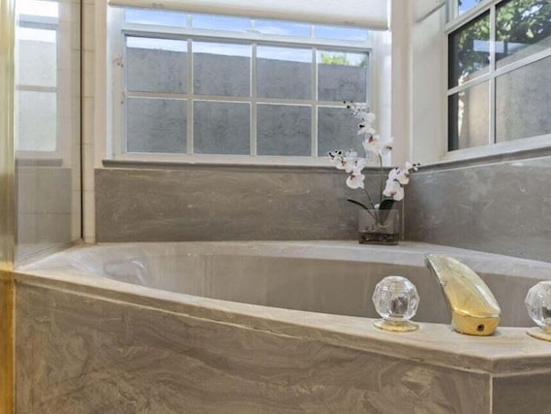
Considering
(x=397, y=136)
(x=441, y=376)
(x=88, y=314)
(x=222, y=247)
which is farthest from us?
(x=397, y=136)

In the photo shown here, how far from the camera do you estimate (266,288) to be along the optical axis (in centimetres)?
148

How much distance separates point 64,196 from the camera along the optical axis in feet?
4.80

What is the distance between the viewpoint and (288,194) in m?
1.74

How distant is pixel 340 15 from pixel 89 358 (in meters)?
1.60

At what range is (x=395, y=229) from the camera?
161 cm

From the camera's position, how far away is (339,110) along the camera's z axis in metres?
2.00

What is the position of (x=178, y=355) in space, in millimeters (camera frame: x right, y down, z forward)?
(-146, 224, 653)

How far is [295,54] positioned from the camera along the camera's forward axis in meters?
1.97

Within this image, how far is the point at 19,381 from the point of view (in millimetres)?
939

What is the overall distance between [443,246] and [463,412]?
3.76 ft

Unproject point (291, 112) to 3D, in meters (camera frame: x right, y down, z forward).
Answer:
(0.07, -0.42, 1.96)

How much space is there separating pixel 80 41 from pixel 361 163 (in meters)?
1.17

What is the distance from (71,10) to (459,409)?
5.62 ft

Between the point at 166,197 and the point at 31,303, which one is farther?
the point at 166,197

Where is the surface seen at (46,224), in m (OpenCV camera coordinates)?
(-0.68, 0.05, 1.29)

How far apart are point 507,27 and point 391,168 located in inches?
25.3

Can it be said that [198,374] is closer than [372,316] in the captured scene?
Yes

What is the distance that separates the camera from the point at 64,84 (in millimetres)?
1482

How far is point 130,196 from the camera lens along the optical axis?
1.65m

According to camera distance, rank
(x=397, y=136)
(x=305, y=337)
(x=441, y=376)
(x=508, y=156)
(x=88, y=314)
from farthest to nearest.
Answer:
(x=397, y=136) > (x=508, y=156) > (x=88, y=314) > (x=305, y=337) > (x=441, y=376)

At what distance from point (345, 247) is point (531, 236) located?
0.57 m
